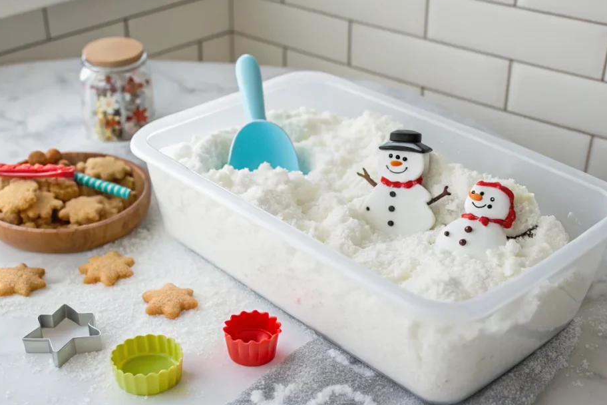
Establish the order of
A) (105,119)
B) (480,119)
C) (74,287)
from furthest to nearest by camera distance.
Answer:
(480,119), (105,119), (74,287)

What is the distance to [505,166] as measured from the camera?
975mm

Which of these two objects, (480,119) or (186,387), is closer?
(186,387)

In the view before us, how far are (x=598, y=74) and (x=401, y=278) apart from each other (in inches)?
25.7

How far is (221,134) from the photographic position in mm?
1017

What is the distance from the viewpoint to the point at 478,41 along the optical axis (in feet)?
4.43

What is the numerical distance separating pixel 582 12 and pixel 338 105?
41cm

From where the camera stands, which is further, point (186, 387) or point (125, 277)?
point (125, 277)

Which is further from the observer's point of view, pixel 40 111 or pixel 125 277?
pixel 40 111

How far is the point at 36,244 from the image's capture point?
0.95 m

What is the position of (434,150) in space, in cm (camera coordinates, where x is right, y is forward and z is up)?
(18, 104, 7)

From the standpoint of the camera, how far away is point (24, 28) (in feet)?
4.68

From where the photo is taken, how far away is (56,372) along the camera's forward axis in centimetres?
77

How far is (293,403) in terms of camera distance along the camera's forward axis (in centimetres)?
73

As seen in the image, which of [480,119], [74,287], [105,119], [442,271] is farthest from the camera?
[480,119]

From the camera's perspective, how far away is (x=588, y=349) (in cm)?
82

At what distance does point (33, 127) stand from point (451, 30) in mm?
741

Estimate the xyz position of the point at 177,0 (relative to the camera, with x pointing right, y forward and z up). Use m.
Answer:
(-0.27, 1.65, 0.43)

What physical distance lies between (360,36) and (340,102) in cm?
41

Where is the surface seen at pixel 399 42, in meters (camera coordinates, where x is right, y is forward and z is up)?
(0.18, 1.47, 0.31)

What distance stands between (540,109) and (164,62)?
0.71 metres

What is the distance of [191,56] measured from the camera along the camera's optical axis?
173 centimetres

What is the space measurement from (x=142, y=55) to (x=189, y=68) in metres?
0.28
